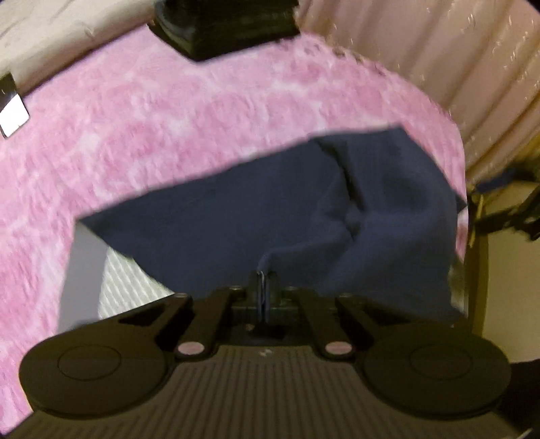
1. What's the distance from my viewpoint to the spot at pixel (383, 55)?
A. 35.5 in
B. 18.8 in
A. 35.5 in
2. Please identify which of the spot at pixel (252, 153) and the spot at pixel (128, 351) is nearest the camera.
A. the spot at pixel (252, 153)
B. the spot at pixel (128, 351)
B. the spot at pixel (128, 351)
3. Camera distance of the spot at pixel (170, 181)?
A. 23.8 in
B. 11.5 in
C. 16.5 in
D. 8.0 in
B. 11.5 in
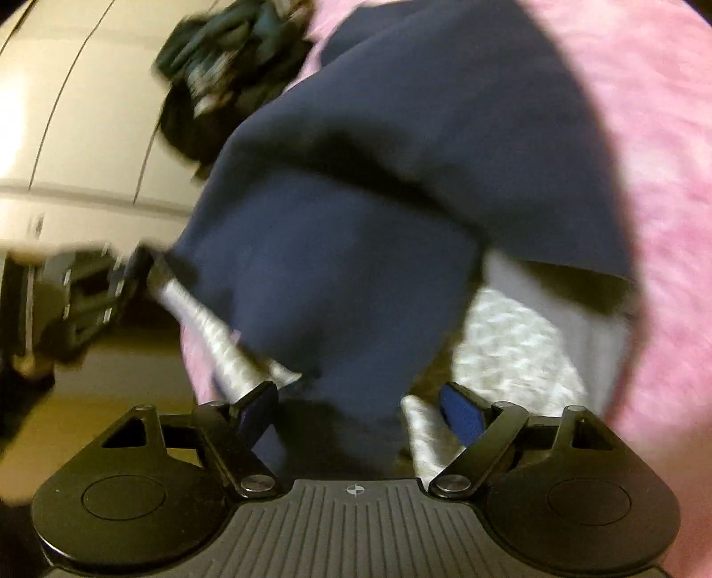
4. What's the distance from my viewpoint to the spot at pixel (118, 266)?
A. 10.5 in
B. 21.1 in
A. 10.5 in
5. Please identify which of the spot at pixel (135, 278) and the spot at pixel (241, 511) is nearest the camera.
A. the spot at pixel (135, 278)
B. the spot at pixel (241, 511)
B. the spot at pixel (241, 511)
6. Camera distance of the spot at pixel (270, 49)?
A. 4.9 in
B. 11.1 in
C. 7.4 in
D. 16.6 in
D. 16.6 in
